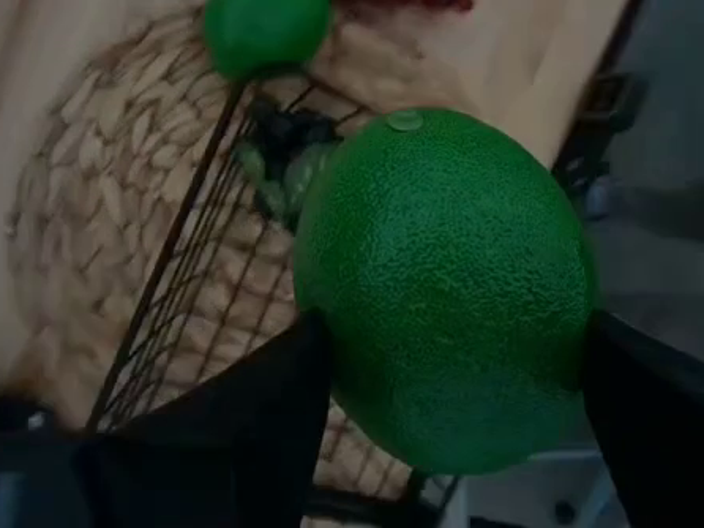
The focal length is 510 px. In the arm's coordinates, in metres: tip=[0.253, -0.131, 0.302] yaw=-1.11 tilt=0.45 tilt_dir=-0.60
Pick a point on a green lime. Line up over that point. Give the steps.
Green lime: pixel (444, 282)
Where the gripper would land: (458, 337)
Offset right in the picture ≈ -0.010 m
Offset up in the picture ≈ 0.016 m
Picture right, in the arm's axes = (cos(yaw), sin(yaw)) = (cos(-1.11), sin(-1.11)) = (0.445, -0.896)
Picture up, in the arm's axes = (-sin(yaw), cos(yaw)) = (0.896, 0.445)
Move = offset right × picture right + offset up × picture up = -0.010 × (0.445, -0.896) + 0.016 × (0.896, 0.445) = (0.010, 0.016) m
Goal = tip + move = (0.253, -0.131) + (0.010, 0.016) = (0.263, -0.115) m
Distance to move = √(0.010² + 0.016²) = 0.019 m
Lined up to begin with (within 0.02 m)? 0.019 < 0.02, so yes
